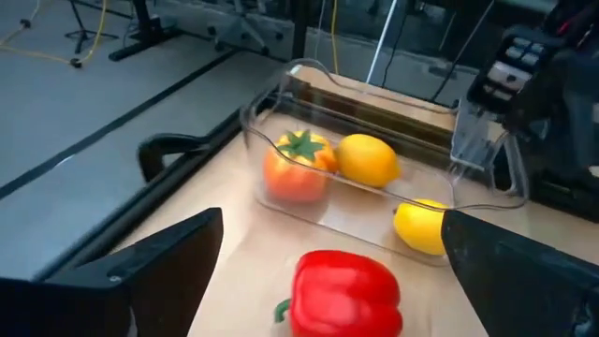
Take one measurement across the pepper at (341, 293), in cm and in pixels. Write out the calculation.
Physical span ≈ 7.5 cm
Edge pixels: (292, 293), (399, 293)
Apparent span = 399 − 292 = 107 px
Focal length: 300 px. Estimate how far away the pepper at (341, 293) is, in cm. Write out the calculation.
Distance = focal length × physical span / apparent span = 300 × 7.5 / 107 = 21.0 cm
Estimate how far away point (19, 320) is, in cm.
4.3
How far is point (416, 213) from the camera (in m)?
0.29
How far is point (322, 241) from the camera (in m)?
0.31
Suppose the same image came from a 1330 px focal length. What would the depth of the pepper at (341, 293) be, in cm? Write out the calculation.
Distance = focal length × physical span / apparent span = 1330 × 7.5 / 107 = 93.2 cm
